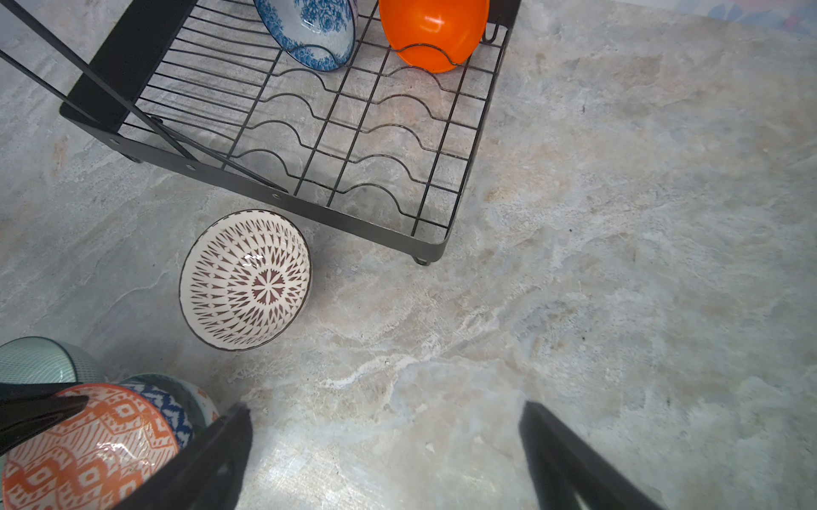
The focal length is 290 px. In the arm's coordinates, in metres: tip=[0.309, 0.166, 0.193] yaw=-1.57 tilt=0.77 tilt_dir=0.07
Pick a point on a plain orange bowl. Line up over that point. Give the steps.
Plain orange bowl: pixel (432, 35)
Spot straight below the gripper: (398, 373)
Offset right in the picture: about 0.046 m
Offset up in the picture: about 0.330 m
Picture right, in the arm's axes = (cos(yaw), sin(yaw)) = (cos(-1.57), sin(-1.57)) = (0.001, -1.000)
Picture up, in the arm's axes = (-sin(yaw), cos(yaw)) = (1.000, 0.001)
Move = offset right * picture right + offset up * picture up = 0.046 * (0.001, -1.000) + 0.330 * (1.000, 0.001) = (0.330, -0.046) m
New position = tip + move = (0.309, 0.166) + (0.330, -0.046) = (0.639, 0.120) m
Distance to move = sqrt(0.330^2 + (-0.046)^2) = 0.333 m
Lined up to begin with (within 0.02 m)? 0.333 >= 0.02, so no
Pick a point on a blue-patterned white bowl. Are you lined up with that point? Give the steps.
Blue-patterned white bowl: pixel (309, 30)
Spot straight below the gripper: (398, 373)
Offset right in the picture: about -0.098 m
Offset up in the picture: about 0.362 m
Picture right, in the arm's axes = (cos(yaw), sin(yaw)) = (cos(-1.57), sin(-1.57)) = (0.001, -1.000)
Picture up, in the arm's axes = (-sin(yaw), cos(yaw)) = (1.000, 0.001)
Move = offset right * picture right + offset up * picture up = -0.098 * (0.001, -1.000) + 0.362 * (1.000, 0.001) = (0.362, 0.098) m
New position = tip + move = (0.309, 0.166) + (0.362, 0.098) = (0.671, 0.264) m
Distance to move = sqrt(0.362^2 + 0.098^2) = 0.375 m
Lined up (within 0.02 m)? 0.375 >= 0.02, so no
